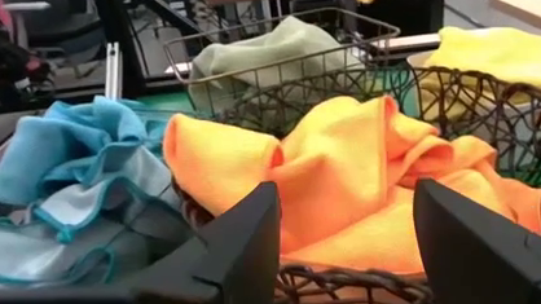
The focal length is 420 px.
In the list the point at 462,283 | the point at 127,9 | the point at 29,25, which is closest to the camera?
the point at 462,283

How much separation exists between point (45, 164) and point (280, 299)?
223 mm

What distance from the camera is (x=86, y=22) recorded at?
3.302 metres

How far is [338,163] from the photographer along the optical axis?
10.45 inches

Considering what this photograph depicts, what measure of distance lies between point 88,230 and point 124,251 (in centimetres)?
3.1

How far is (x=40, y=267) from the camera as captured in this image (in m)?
0.305

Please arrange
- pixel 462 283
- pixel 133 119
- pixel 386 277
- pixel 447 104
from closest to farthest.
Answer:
pixel 462 283 < pixel 386 277 < pixel 133 119 < pixel 447 104

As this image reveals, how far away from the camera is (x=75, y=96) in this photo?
835 mm

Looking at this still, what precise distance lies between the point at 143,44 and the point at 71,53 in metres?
2.754

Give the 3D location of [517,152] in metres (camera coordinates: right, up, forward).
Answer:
(0.228, 0.000, 0.369)

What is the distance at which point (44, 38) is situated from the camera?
10.488 ft

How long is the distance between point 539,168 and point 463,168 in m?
0.122

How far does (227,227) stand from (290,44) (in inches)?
17.75

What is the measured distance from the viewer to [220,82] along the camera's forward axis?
512mm

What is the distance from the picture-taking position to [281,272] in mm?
222

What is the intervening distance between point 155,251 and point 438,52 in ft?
1.217

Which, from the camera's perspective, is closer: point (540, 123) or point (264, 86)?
point (540, 123)

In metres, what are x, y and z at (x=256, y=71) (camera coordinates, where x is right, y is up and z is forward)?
(-0.015, 0.095, 0.496)

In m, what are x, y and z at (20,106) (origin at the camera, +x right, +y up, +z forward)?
(-0.493, 0.090, 0.861)

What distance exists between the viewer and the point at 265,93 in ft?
1.584

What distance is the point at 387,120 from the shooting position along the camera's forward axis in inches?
11.09

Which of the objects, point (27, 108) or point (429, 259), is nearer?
point (429, 259)

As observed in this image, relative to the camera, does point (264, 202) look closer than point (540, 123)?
Yes
